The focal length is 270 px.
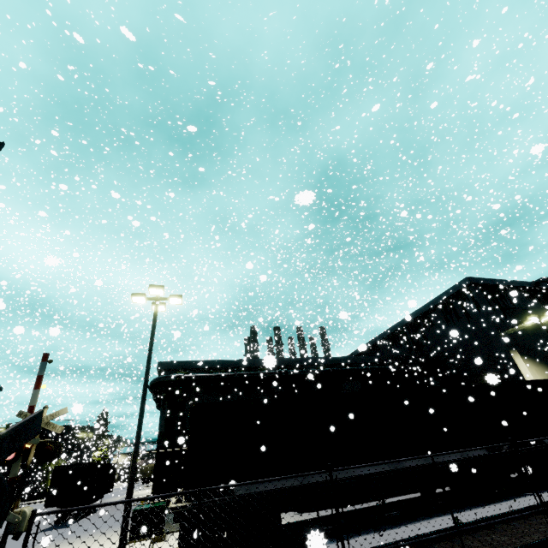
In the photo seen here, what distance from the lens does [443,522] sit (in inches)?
345

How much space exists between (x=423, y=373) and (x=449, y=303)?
344 inches

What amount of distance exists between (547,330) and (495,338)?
3.98m

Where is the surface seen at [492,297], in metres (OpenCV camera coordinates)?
(23.48, 2.53, 29.41)

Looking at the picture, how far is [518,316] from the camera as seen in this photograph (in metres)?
29.1

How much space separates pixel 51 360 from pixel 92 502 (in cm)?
1990

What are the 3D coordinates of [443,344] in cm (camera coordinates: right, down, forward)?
(1985, 825, 3200)

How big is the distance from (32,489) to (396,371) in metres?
67.9

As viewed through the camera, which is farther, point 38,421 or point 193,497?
point 193,497

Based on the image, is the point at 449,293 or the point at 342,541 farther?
the point at 449,293

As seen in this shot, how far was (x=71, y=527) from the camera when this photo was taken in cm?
1652

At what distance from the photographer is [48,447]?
11102 mm

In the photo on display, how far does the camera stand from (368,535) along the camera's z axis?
8320 millimetres

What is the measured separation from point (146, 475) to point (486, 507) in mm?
74435

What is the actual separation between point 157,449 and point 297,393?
13.3m

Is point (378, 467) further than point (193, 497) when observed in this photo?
Yes

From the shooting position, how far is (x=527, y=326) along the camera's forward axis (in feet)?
93.6

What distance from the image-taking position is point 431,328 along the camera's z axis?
33719 mm

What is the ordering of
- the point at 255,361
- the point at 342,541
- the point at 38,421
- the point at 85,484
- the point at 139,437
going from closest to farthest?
the point at 38,421 < the point at 342,541 < the point at 139,437 < the point at 85,484 < the point at 255,361

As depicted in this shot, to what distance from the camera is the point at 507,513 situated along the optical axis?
799cm

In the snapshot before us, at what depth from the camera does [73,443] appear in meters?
57.2

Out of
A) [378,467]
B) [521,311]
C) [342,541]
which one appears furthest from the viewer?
[521,311]

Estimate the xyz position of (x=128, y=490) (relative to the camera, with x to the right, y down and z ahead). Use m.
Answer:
(-5.28, 7.82, 9.91)
